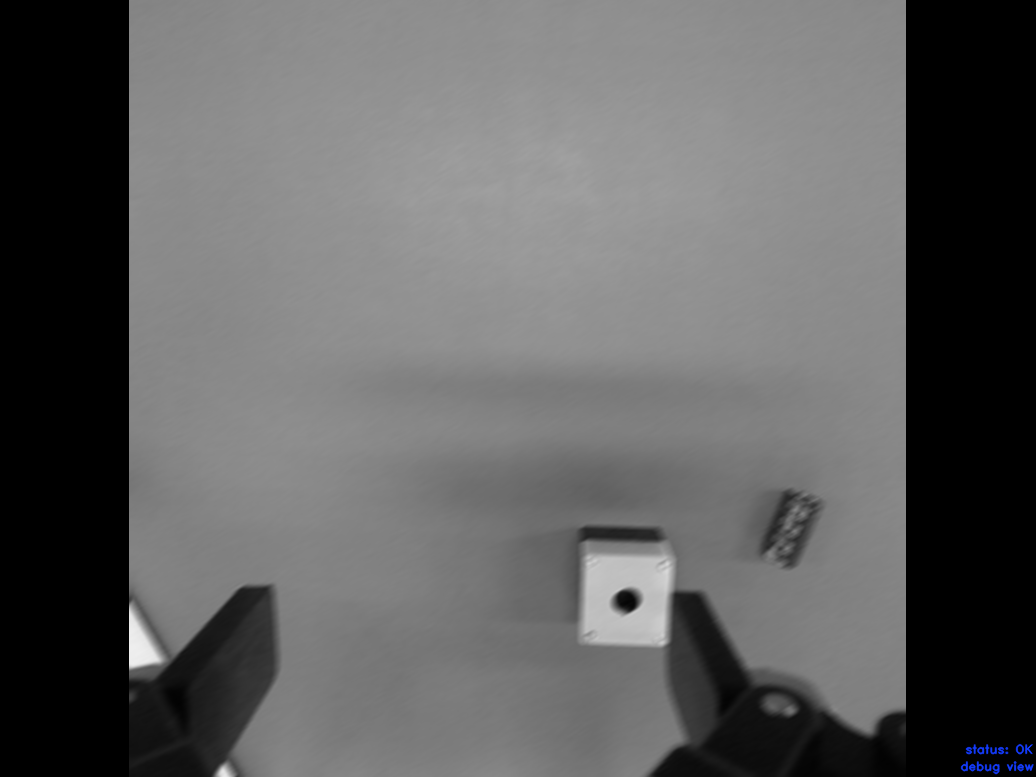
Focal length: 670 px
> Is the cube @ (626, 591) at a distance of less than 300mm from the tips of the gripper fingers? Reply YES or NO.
NO
